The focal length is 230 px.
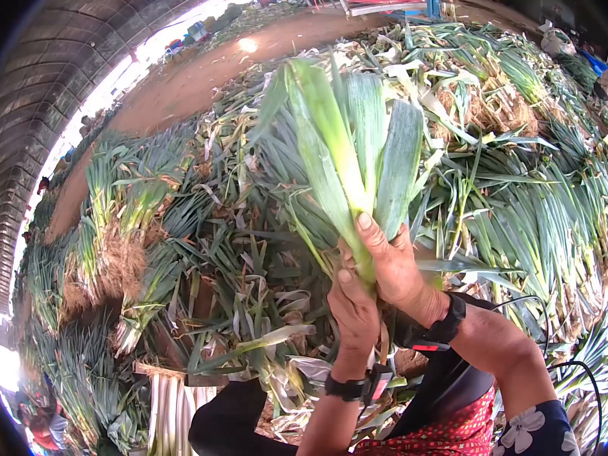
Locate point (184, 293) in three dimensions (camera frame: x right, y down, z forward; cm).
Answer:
(-58.7, 31.3, 100.5)

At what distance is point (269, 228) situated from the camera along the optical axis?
0.994 meters

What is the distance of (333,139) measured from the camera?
207mm

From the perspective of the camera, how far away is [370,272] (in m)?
0.270

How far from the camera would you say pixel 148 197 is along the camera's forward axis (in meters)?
1.110

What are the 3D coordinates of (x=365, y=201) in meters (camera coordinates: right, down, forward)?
(0.062, -0.027, 0.230)

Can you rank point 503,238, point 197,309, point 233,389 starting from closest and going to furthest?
1. point 233,389
2. point 503,238
3. point 197,309

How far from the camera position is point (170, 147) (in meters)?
1.402

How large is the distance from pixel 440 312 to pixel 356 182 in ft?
0.601

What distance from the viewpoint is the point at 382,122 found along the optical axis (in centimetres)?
20.1

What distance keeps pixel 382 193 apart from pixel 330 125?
8.4cm

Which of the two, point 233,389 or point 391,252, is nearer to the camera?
point 391,252

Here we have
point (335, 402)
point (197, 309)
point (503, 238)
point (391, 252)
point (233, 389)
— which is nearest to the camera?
point (391, 252)

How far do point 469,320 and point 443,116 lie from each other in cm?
97.0

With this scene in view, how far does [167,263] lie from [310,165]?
1095 millimetres

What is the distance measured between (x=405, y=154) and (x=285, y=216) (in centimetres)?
68.3

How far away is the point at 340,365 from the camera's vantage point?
27.8 centimetres

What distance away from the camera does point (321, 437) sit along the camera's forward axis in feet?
0.771

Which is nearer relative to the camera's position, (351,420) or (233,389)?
(351,420)

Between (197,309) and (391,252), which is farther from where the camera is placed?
(197,309)

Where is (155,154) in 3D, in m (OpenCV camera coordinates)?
(-1.026, -0.509, 1.305)

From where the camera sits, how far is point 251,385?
0.591 meters

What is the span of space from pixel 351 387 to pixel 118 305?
1.554m
